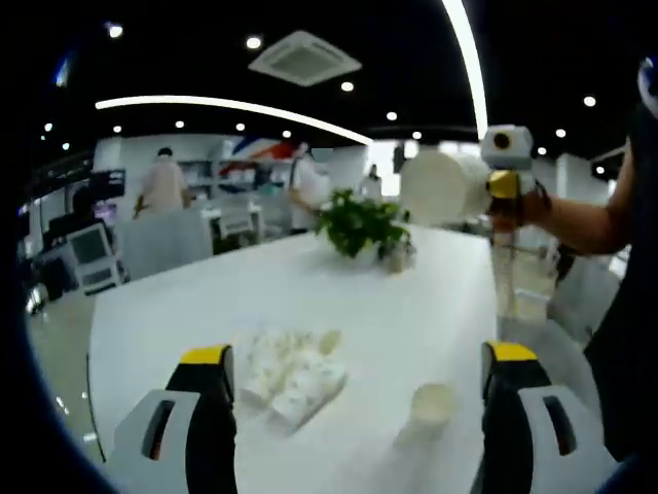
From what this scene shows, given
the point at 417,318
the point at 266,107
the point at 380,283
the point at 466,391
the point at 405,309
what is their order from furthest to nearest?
the point at 266,107 → the point at 380,283 → the point at 405,309 → the point at 417,318 → the point at 466,391

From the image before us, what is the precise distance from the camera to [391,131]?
517.7 centimetres

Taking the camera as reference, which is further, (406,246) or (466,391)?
(406,246)

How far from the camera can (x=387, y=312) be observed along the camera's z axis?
607mm

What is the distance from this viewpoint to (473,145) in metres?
4.325

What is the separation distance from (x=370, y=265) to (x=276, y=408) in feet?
2.502

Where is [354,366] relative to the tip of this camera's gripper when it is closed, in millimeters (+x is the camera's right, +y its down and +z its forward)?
(8, 176, 275)

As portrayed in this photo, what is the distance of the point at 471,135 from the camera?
13.984 ft

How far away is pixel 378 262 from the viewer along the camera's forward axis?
1007mm

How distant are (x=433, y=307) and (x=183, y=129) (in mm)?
5584

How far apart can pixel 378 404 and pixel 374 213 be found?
677 millimetres

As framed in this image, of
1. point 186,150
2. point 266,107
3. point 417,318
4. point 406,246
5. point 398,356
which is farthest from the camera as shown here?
point 186,150

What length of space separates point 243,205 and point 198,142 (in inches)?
109.64

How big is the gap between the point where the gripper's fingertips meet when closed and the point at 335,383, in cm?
24.7

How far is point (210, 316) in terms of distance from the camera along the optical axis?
50.4 cm

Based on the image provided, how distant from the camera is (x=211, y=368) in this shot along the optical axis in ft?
0.242

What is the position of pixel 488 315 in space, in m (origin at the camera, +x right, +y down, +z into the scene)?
(0.430, 0.193, 0.571)

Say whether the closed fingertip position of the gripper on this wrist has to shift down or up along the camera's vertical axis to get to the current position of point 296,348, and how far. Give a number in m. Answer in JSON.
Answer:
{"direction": "down", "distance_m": 0.120}

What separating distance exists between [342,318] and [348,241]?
0.356m

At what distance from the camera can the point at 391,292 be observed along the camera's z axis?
0.726m

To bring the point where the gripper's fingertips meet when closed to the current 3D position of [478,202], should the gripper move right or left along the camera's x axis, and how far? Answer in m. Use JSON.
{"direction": "right", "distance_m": 0.099}

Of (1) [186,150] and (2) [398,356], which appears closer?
(2) [398,356]

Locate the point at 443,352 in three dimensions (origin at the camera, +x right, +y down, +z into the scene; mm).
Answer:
(210, 225, 433)

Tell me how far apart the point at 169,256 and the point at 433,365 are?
1133mm

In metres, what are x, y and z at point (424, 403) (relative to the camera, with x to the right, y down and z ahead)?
(0.095, 0.197, 0.228)

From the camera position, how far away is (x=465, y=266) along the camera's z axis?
3.329 ft

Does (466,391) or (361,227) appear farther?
(361,227)
